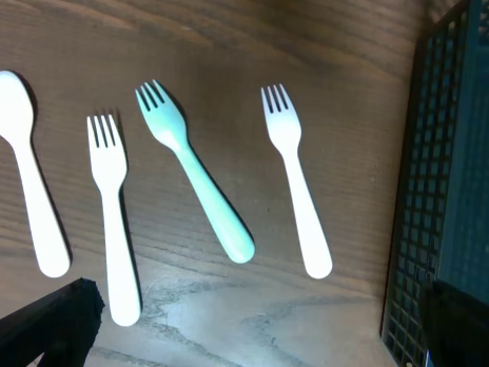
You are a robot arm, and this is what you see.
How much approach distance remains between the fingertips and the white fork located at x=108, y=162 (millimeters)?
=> In the gripper's forward direction, the gap from the tips to the white fork located at x=108, y=162 measures 169 millimeters.
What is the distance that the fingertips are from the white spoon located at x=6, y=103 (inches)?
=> Measured from the fingertips, the white spoon located at x=6, y=103 is 10.3 inches away.
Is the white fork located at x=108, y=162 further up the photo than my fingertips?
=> Yes.
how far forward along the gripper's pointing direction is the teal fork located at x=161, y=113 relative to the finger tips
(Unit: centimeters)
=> The gripper's remaining advance to be level with the teal fork located at x=161, y=113 is 18.2 centimeters.
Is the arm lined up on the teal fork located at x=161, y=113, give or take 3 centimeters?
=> No.
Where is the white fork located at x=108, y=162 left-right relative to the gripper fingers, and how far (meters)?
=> The arm's lateral step to align the jaws with the white fork located at x=108, y=162 is 0.114 meters left.
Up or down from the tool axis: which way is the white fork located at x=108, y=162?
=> For pointing at the white fork located at x=108, y=162, the required vertical shift in gripper coordinates is down.
